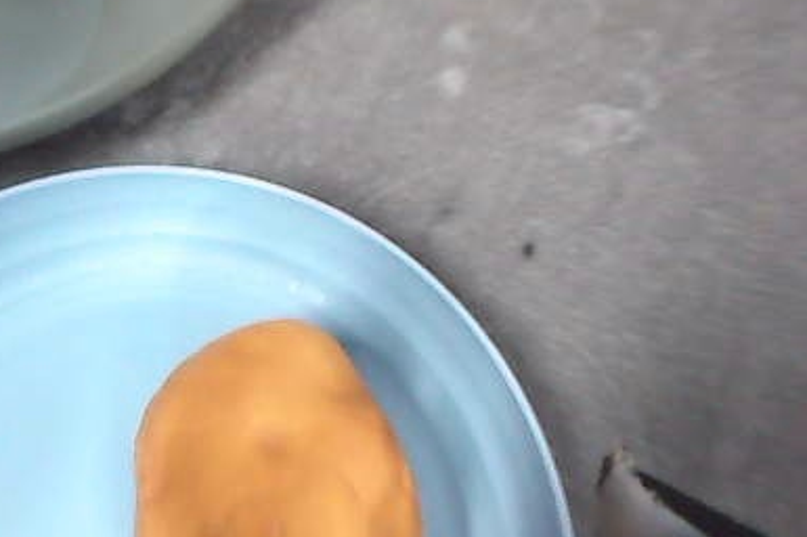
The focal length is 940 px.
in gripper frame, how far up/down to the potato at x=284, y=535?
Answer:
down by 3.2 centimetres
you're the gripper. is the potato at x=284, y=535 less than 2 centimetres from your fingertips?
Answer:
no
